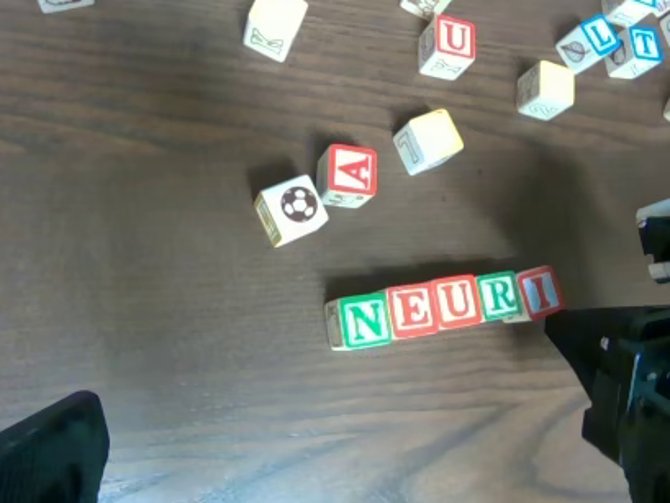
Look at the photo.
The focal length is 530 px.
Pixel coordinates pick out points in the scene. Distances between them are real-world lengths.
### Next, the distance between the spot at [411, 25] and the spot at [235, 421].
29.8 cm

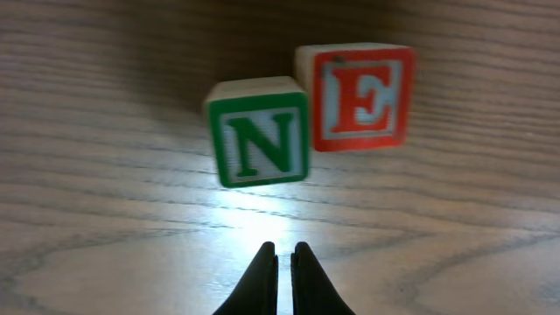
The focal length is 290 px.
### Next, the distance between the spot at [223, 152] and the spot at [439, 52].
9.1 cm

